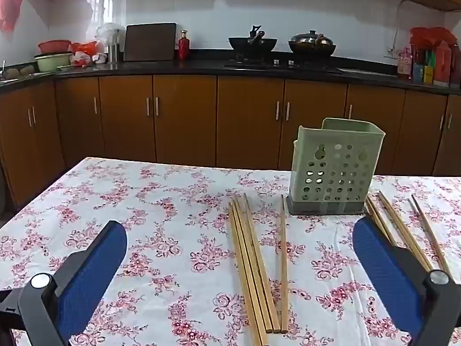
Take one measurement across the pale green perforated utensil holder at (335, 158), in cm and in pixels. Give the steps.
Physical size ≈ 15.2 cm
Edges: (330, 214), (342, 118)
Size in the image = √((342 - 330)² + (214 - 118)²) = 97 px
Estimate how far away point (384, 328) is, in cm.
20.0
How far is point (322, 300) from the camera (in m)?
0.248
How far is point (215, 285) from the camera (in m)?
0.269
